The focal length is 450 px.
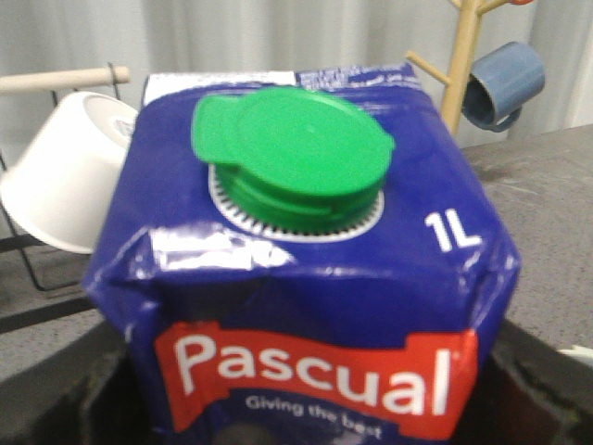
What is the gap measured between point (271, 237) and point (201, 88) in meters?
0.046

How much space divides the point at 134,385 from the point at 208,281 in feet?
0.097

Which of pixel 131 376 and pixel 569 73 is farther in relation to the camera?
pixel 569 73

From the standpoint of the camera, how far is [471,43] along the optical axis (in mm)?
448

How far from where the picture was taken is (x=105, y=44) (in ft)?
1.499

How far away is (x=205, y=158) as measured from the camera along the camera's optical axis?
0.067m

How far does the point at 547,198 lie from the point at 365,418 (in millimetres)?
555

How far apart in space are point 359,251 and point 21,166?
1.068 ft

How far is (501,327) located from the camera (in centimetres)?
8.1

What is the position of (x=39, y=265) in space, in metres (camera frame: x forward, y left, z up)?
(0.423, 0.238, -0.059)

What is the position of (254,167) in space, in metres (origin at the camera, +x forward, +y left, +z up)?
(0.064, 0.006, 0.005)

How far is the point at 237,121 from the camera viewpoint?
7.1 centimetres

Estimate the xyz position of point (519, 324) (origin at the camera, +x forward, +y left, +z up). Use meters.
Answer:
(0.358, -0.173, -0.096)

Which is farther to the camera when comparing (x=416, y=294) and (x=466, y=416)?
(x=466, y=416)

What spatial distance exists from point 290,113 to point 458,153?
0.033 meters

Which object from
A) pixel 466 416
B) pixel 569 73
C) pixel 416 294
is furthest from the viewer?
pixel 569 73

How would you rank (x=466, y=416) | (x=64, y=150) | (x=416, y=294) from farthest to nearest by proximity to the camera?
(x=64, y=150) > (x=466, y=416) > (x=416, y=294)

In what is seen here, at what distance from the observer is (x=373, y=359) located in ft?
0.222

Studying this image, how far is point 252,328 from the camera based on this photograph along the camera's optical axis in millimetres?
66

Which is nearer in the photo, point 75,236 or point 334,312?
point 334,312

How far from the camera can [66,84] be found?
346 millimetres

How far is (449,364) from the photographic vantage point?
68 mm

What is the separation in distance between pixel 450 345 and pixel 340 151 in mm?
32
